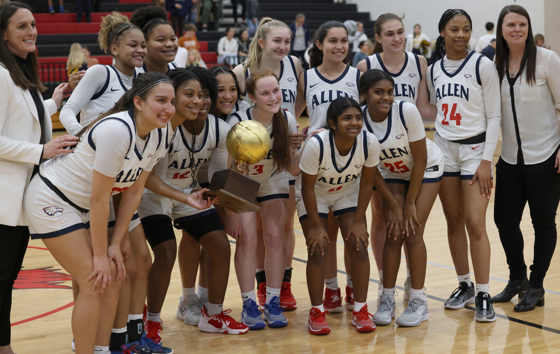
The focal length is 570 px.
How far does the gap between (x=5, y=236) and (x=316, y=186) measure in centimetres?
187

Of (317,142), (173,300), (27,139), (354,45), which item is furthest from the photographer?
(354,45)

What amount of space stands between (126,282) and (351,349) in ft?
4.45

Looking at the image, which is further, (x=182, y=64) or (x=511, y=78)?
(x=182, y=64)

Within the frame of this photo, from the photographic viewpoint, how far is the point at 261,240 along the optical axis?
417 centimetres

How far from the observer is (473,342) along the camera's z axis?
11.1 ft

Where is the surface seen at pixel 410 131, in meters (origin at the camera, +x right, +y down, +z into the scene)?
(0.84, -0.30, 3.64)

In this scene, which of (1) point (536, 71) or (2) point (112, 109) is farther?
(1) point (536, 71)

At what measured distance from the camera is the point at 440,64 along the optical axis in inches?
155

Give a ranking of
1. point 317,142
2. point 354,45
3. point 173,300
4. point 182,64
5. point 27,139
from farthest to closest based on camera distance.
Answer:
point 354,45 → point 182,64 → point 173,300 → point 317,142 → point 27,139

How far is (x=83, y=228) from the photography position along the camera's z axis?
9.21 feet

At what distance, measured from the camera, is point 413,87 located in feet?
13.3

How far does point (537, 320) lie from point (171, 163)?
2.58 metres

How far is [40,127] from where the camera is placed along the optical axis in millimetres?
3049

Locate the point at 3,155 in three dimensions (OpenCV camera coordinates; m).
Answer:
(-1.37, -0.11, 2.80)

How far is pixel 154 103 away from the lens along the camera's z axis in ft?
9.29

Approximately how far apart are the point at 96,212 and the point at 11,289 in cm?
82

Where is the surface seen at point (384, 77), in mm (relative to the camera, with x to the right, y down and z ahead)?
(669, -635, 3607)

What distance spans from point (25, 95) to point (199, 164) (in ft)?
3.58

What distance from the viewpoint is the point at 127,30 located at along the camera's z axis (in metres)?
3.43

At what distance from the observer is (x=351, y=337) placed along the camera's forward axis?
352 centimetres

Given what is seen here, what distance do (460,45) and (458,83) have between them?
0.83ft

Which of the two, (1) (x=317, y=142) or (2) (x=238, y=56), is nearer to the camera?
(1) (x=317, y=142)
